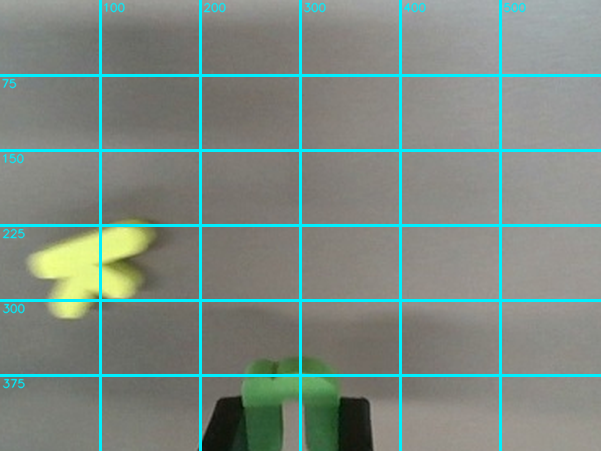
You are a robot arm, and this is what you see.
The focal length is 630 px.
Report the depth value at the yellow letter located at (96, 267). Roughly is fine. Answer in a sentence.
The distance between the lens and the yellow letter located at (96, 267) is 7 inches.
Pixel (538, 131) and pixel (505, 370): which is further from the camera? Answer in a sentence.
In this photo, of pixel (538, 131) and pixel (505, 370), the more distant one is pixel (505, 370).
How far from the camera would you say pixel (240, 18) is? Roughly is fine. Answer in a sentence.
The depth of pixel (240, 18) is 6 inches.
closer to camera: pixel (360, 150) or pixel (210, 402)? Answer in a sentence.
Looking at pixel (360, 150) and pixel (210, 402), the camera sits closer to pixel (360, 150).
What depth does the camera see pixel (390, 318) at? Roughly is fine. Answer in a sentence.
Seen from the camera, pixel (390, 318) lies at a depth of 8 inches.
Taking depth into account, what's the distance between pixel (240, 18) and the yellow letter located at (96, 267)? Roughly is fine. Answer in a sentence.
The distance separating pixel (240, 18) and the yellow letter located at (96, 267) is roughly 3 inches.
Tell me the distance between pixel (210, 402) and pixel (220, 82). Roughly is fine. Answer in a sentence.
As the crow flies, pixel (210, 402) to pixel (220, 82) is 4 inches.
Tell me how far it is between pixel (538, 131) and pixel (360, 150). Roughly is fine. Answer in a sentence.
The distance separating pixel (538, 131) and pixel (360, 150) is roughly 2 inches.
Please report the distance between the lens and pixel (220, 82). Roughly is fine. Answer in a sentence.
The range from the camera to pixel (220, 82) is 7 inches.
